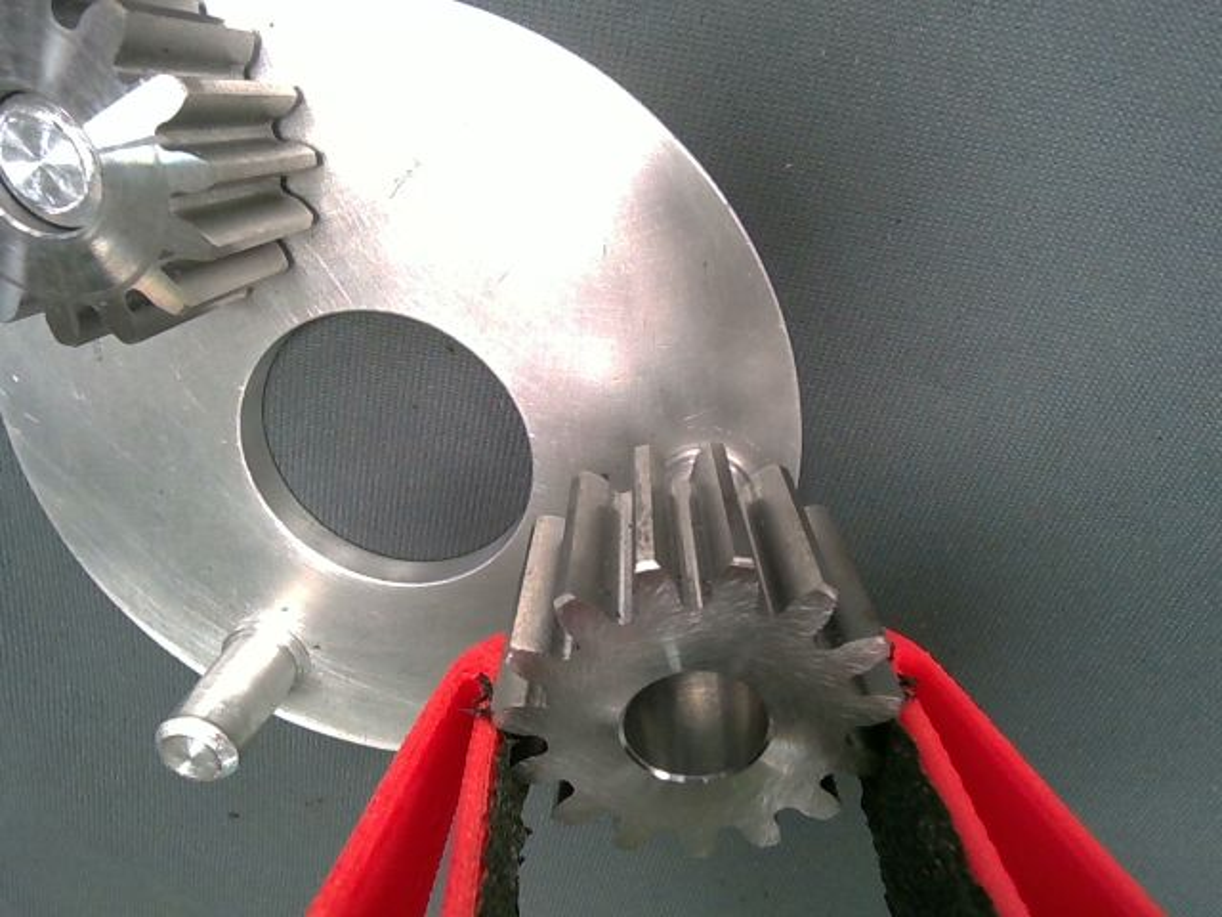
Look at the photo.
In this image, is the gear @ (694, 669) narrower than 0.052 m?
yes
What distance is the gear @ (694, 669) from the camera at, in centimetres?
7.3
